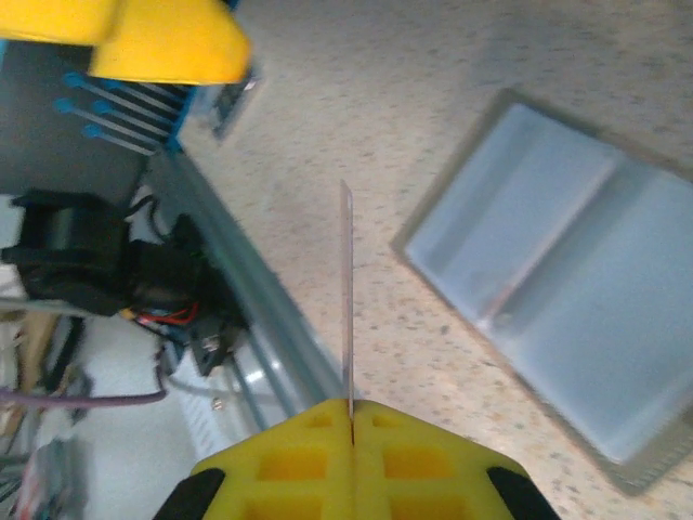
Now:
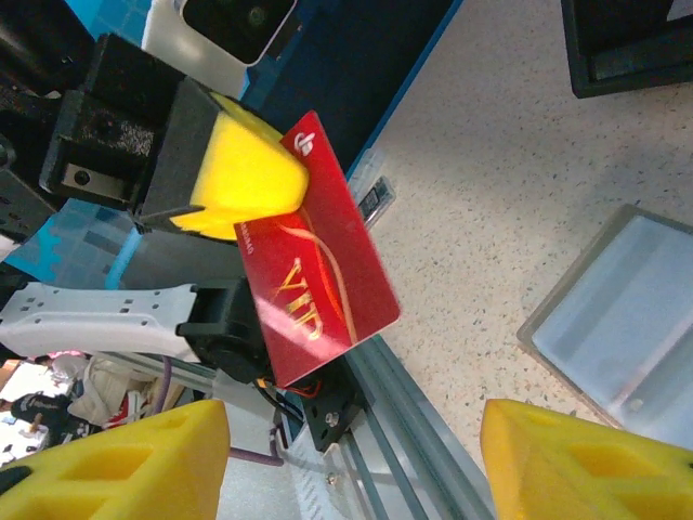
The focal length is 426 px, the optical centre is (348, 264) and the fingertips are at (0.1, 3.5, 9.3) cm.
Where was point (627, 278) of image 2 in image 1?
[502, 180]
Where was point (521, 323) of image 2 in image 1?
[395, 231]
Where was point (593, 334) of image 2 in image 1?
[466, 244]
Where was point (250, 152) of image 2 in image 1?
out of view
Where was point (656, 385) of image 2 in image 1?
[522, 299]
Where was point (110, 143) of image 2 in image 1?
out of view
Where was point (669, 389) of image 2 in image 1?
[533, 305]
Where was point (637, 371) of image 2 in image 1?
[505, 284]
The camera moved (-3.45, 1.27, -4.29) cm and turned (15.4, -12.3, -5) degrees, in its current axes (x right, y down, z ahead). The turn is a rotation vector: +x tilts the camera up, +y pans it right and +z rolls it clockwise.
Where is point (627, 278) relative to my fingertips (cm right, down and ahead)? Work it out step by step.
In image 1: (502, 180)
Lens distortion: small
Corrected for the turn = (502, 180) rotated by (-15.4, 12.3, 5) degrees = (616, 312)
Shift in y = 312 - 278 = 34 px
Pixels from centre = 312 - 264 = 48 px
Depth = (focal length × move down - pixels from centre × move ahead) / shift = (426 × 1.27 - 48 × (-4.29)) / 34 = (541.02 - (-205.92)) / 34 = 746.94 / 34 = 22.0 cm
Right of the camera ≈ 14.6 cm
Down from the camera ≈ 0.8 cm
Offset = (right, down, depth) - fingertips = (14.6, 0.8, 22.0) - (0.1, 3.5, 9.3) = (14.5, -2.7, 12.7) cm
Is that point where the fingertips would close? no
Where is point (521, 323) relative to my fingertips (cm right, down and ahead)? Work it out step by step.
In image 1: (395, 231)
Lens distortion: small
Corrected for the turn = (395, 231) rotated by (-15.4, 12.3, 5) degrees = (491, 357)
Shift in y = 357 - 323 = 34 px
Pixels from centre = 357 - 264 = 93 px
Depth = (focal length × move down - pixels from centre × move ahead) / shift = (426 × 1.27 - 93 × (-4.29)) / 34 = (541.02 - (-398.97)) / 34 = 939.99 / 34 = 27.6 cm
Right of the camera = (x - centre x) × depth / focal length = (521 - 348) × 27.6 / 426 = 11.2 cm
Down from the camera = (y - centre y) × depth / focal length = (323 - 264) × 27.6 / 426 = 3.8 cm
Offset = (right, down, depth) - fingertips = (11.2, 3.8, 27.6) - (0.1, 3.5, 9.3) = (11.1, 0.3, 18.3) cm
Is that point where the fingertips would close? no
